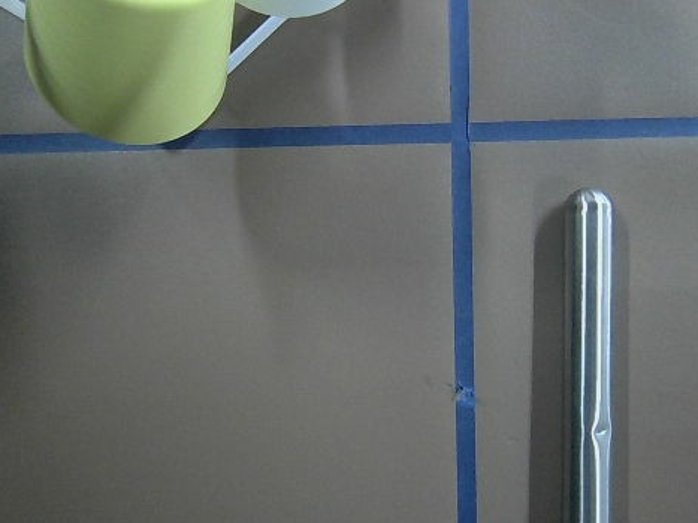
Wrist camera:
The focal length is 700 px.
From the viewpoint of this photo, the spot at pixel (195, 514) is 36.0 cm away.
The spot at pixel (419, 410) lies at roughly 35.3 cm from the camera.
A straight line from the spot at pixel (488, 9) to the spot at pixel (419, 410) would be 20.4 cm long.
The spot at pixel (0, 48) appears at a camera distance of 36.0 cm.
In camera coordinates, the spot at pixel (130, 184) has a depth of 35.8 cm.
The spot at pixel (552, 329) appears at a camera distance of 34.8 cm.
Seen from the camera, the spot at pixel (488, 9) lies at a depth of 34.7 cm.
